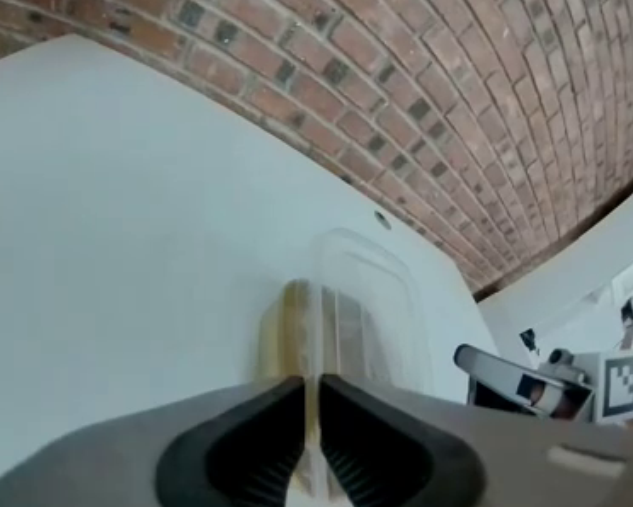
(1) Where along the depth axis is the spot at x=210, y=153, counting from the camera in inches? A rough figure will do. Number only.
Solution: 12
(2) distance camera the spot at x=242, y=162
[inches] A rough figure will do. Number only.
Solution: 14
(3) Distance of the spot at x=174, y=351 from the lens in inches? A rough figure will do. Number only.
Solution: 6
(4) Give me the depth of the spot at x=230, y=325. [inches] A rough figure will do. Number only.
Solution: 8
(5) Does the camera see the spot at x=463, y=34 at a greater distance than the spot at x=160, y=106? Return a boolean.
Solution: True
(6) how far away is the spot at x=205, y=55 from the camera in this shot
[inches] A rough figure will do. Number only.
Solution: 14
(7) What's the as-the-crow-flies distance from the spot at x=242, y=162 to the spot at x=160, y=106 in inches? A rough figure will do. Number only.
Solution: 6
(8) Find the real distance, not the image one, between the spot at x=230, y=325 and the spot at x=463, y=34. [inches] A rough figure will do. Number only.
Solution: 24
